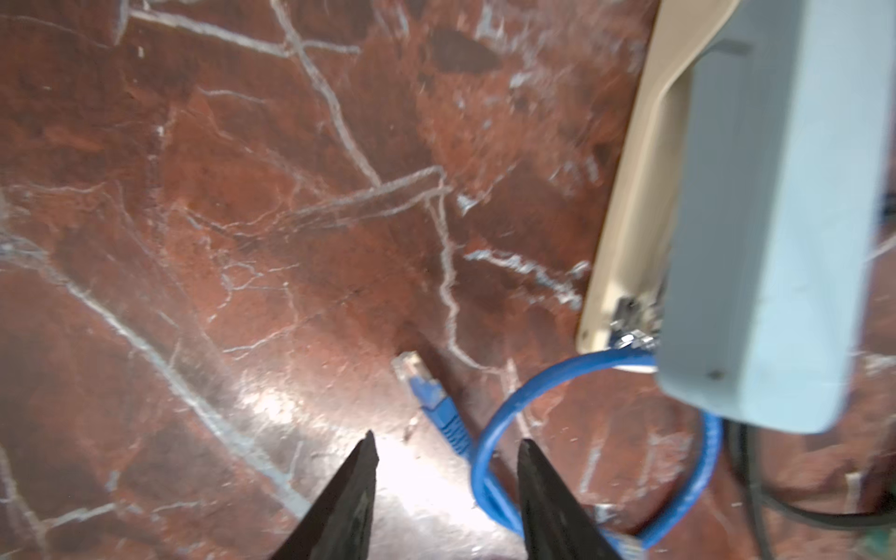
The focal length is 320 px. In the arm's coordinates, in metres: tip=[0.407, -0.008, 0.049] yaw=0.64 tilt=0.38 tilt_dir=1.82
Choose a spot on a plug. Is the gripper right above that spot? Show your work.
Plug: at (420, 385)
Going straight down, the gripper lands at: (432, 411)
Offset right in the image ≈ -0.003 m
Offset up in the image ≈ 0.009 m
Image right, in the arm's axes = (cos(yaw), sin(yaw)) = (cos(0.64), sin(0.64)) = (0.802, 0.597)
Image up, in the arm's axes = (-sin(yaw), cos(yaw)) = (-0.597, 0.802)
Move = offset right · image right + offset up · image up = -0.003 · (0.802, 0.597) + 0.009 · (-0.597, 0.802) = (-0.008, 0.005) m
Goal = tip + move = (0.407, -0.008) + (-0.008, 0.005) = (0.399, -0.003) m
Distance to move = √((-0.008)² + 0.005²) = 0.009 m
Lined up (within 0.02 m)? 0.009 < 0.02, so yes
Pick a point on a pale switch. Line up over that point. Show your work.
Pale switch: at (776, 218)
Going straight down, the gripper lands at: (432, 411)
Offset right in the image ≈ 0.078 m
Offset up in the image ≈ 0.066 m
Image right, in the arm's axes = (cos(yaw), sin(yaw)) = (cos(0.64), sin(0.64)) = (0.802, 0.597)
Image up, in the arm's axes = (-sin(yaw), cos(yaw)) = (-0.597, 0.802)
Move = offset right · image right + offset up · image up = 0.078 · (0.802, 0.597) + 0.066 · (-0.597, 0.802) = (0.023, 0.099) m
Goal = tip + move = (0.407, -0.008) + (0.023, 0.099) = (0.430, 0.091) m
Distance to move = √(0.023² + 0.099²) = 0.102 m
Lined up before the move (within 0.02 m)? 0.102 ≥ 0.02, so no
